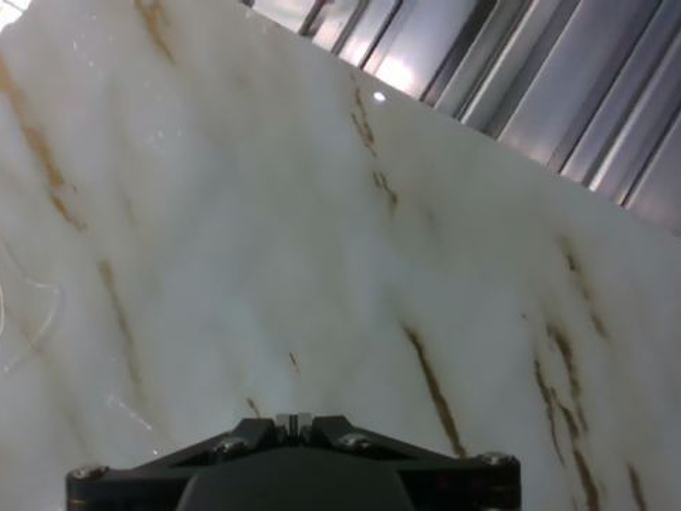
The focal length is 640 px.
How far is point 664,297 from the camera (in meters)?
0.363

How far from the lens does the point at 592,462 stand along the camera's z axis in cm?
35.8

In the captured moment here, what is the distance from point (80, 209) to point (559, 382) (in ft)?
0.934

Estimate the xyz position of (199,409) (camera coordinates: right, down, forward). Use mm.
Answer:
(-79, 86, 355)

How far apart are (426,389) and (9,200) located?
0.851 feet

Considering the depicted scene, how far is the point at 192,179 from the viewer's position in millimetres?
361

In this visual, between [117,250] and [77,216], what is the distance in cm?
3.0

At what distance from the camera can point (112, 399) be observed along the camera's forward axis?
35.4 centimetres

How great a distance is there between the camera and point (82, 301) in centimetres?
35.7

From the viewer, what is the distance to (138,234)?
35.9 centimetres

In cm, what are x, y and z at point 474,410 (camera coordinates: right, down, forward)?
(7.3, 8.5, 35.8)

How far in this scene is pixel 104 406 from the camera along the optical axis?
35.4cm

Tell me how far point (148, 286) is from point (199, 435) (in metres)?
0.088

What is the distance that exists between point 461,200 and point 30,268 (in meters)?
0.247

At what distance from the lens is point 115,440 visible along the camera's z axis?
353 mm

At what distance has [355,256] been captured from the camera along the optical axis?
361 millimetres

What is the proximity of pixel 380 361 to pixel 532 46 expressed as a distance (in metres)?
0.198

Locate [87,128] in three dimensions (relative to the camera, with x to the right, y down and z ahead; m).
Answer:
(-0.146, -0.073, 0.362)
